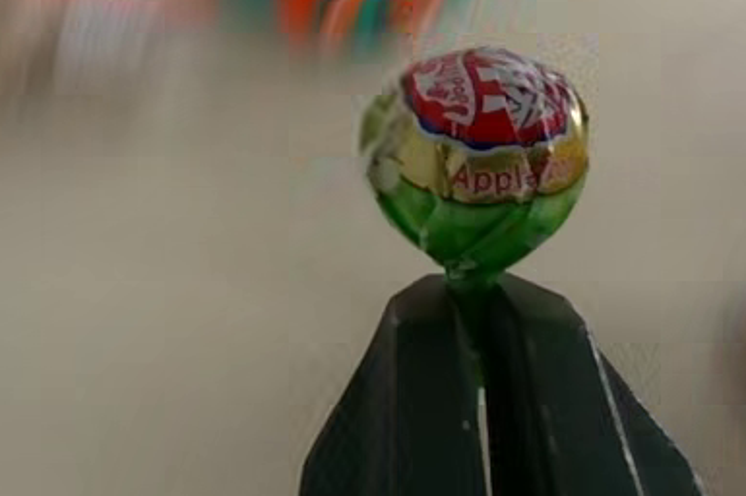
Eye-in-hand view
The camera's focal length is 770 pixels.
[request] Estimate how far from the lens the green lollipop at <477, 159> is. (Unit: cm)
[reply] Looks like 8.2 centimeters.
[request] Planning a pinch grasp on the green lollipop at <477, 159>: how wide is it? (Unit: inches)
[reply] 1.0 inches or so.
